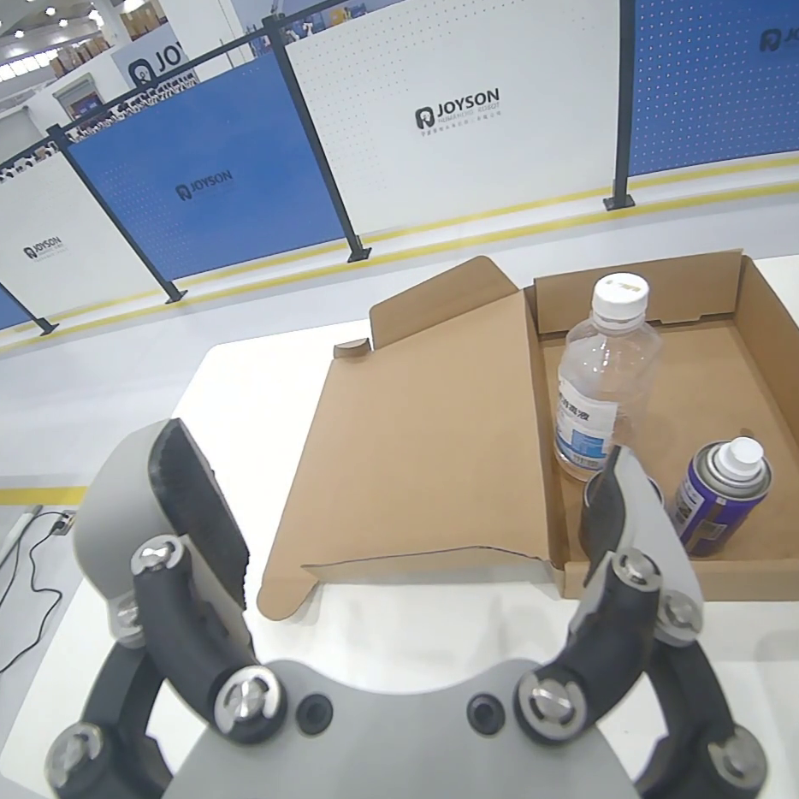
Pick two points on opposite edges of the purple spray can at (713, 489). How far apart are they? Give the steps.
True span ≈ 4.5 cm
Edge pixels: (687, 467), (745, 517)
Apparent span = √((745 - 687)² + (517 - 467)²) = 77 px
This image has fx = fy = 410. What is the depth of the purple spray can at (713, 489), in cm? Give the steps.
Depth = focal length · true span / apparent span = 410 · 4.5 / 77 = 24.0 cm
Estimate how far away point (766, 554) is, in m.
0.288
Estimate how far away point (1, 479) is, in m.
2.048
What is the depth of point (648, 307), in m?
0.430
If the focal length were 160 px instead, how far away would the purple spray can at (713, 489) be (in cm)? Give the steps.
Depth = focal length · true span / apparent span = 160 · 4.5 / 77 = 9.4 cm
